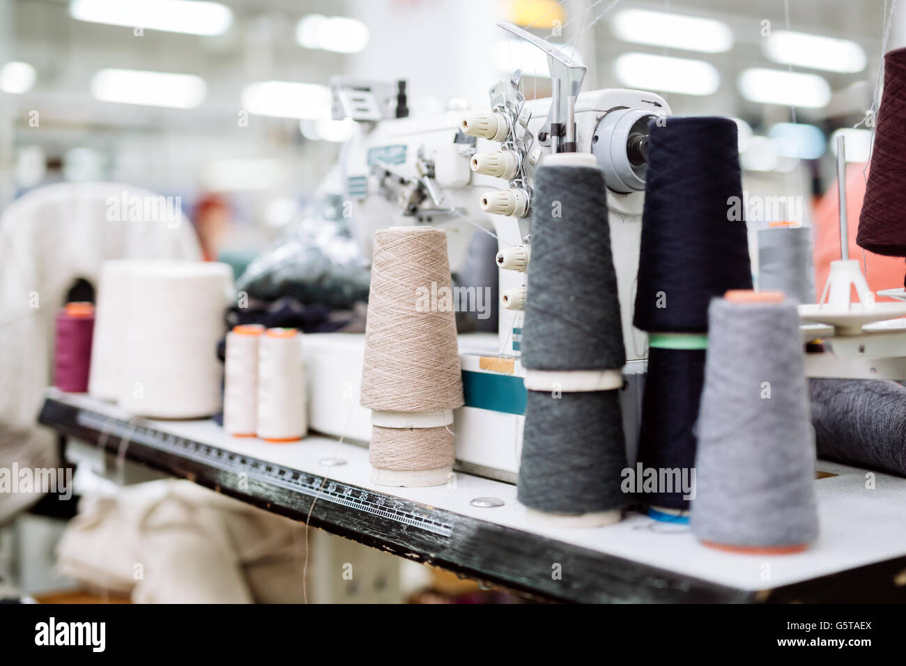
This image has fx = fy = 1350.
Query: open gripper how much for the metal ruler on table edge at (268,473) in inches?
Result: 0.7in.
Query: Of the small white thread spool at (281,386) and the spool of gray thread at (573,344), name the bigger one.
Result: The spool of gray thread.
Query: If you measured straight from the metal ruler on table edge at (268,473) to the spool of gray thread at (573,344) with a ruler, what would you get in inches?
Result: 15.2in.
